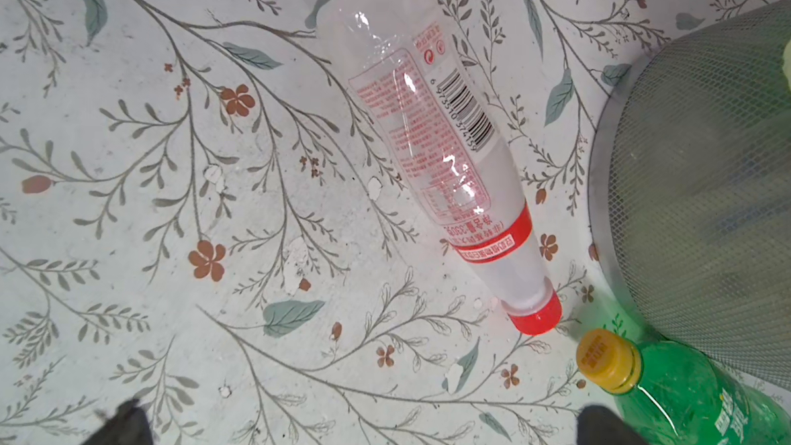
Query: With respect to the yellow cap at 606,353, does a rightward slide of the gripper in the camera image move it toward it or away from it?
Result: Toward it.
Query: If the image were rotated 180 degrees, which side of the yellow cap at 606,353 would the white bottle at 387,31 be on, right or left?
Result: Right.
